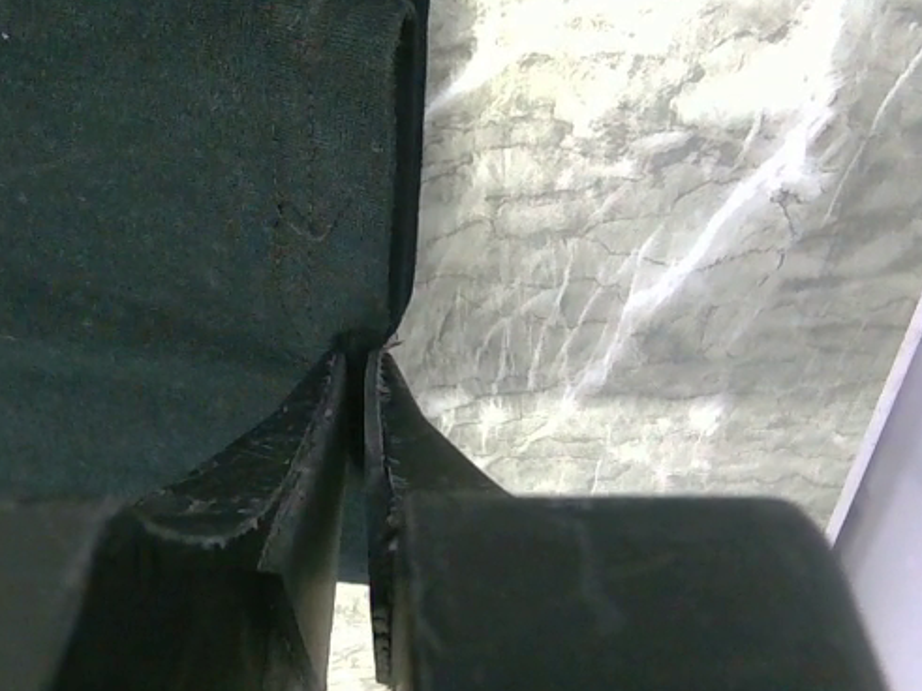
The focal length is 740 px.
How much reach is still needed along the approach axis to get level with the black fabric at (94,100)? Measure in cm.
It's 2.2 cm.
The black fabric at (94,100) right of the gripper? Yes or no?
no
